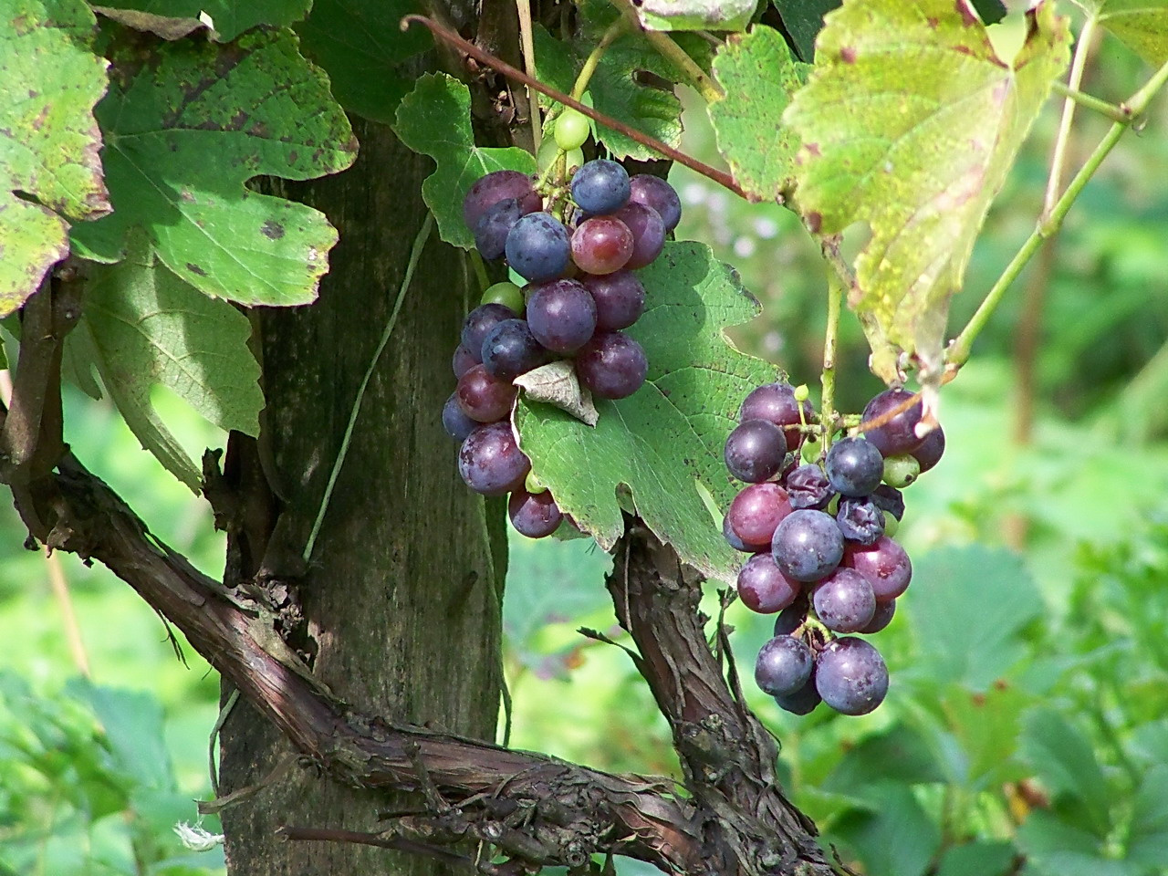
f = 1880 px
The thin green stem at column 366, row 380 has a depth from the camera of fifty-seven centimetres.
The purple grape at column 851, row 676 has a depth from the camera of forty-seven centimetres.
The point at column 250, row 257 has a depth from the camera of forty-nine centimetres.
Of the point at column 873, row 56 and the green leaf at column 662, row 417, the more distant from the viewpoint is the green leaf at column 662, row 417.
